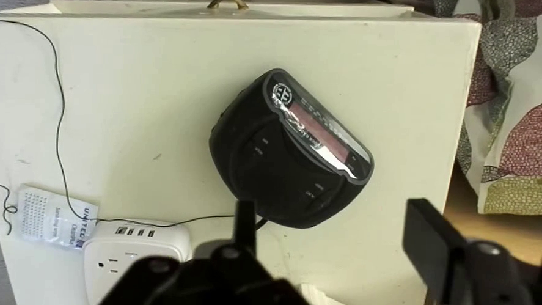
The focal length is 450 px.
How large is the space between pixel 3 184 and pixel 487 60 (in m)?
0.544

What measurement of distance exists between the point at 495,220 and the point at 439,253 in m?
0.454

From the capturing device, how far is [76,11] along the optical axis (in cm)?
54.5

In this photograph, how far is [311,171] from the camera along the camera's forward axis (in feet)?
1.230

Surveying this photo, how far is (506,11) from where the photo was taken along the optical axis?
1.938 feet

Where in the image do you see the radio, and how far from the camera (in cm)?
[286, 154], 37.0 cm

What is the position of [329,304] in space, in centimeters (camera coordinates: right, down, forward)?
(6.3, 16.5, 48.4)

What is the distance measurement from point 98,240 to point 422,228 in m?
0.343

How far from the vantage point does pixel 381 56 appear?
0.392 meters

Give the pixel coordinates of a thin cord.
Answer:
[63,100]

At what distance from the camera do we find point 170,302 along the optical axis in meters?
0.106

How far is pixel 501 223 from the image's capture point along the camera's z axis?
1.746 feet

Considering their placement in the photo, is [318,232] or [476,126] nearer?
[318,232]

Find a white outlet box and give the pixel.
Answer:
(134, 258)

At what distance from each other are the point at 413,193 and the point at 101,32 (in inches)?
12.73

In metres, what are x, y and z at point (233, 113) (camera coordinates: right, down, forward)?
(-0.031, -0.032, 0.373)

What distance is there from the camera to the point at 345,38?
1.265ft

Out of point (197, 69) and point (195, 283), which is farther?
point (197, 69)

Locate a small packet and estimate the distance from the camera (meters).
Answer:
(57, 216), 0.443 meters

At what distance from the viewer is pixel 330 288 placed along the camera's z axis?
1.593 ft
